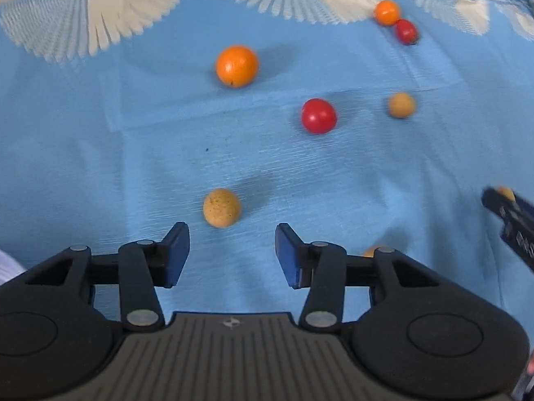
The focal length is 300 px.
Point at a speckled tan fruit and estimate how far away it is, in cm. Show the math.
Pixel: (221, 208)
Endpoints: (222, 188), (222, 228)
Size in pixels = 228 - 188 = 40 px
Actual size ≈ 2.7 cm
Depth = focal length × actual size / size in pixels = 300 × 2.7 / 40 = 20.2 cm
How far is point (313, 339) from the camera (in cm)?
5.4
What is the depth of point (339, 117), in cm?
26.3
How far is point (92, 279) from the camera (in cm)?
8.2
